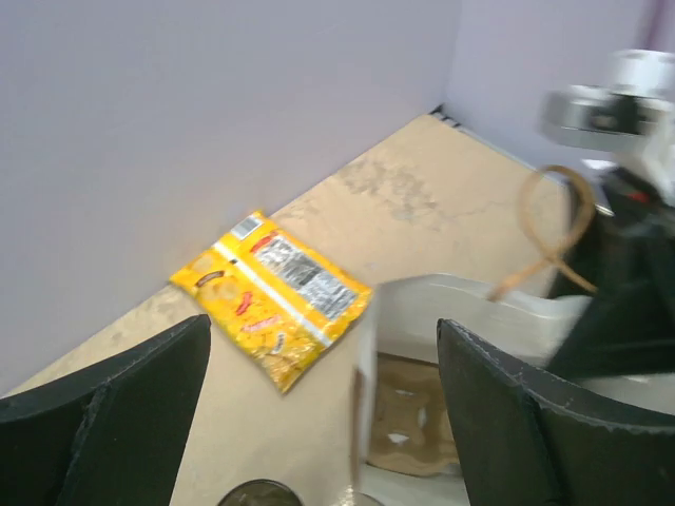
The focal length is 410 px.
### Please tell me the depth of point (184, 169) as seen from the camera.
49.9 cm

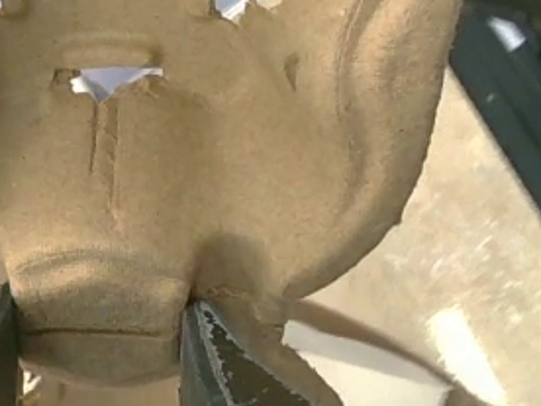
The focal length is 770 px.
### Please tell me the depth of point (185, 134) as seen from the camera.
15.0 cm

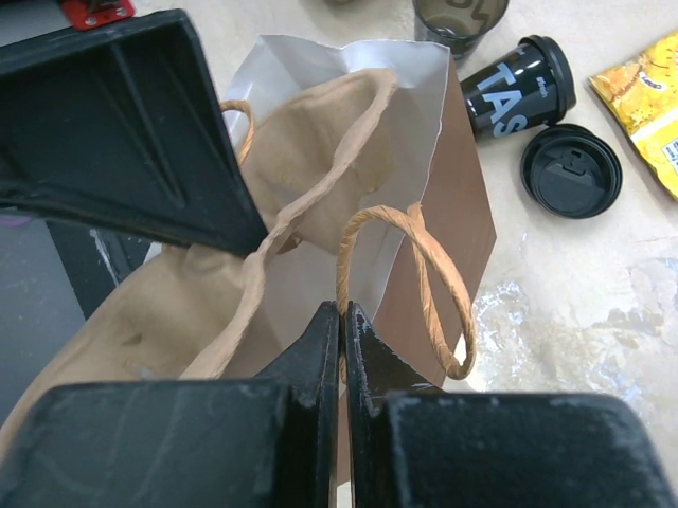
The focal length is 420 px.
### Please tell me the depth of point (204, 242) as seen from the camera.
14.1 cm

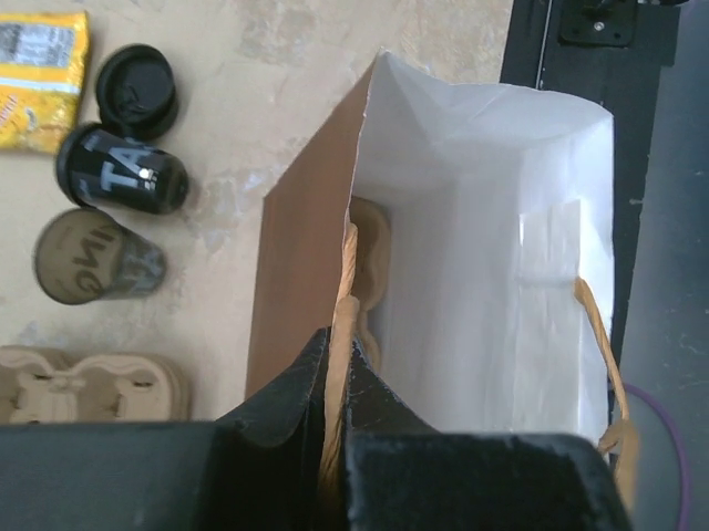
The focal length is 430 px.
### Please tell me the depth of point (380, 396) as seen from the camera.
8.9 cm

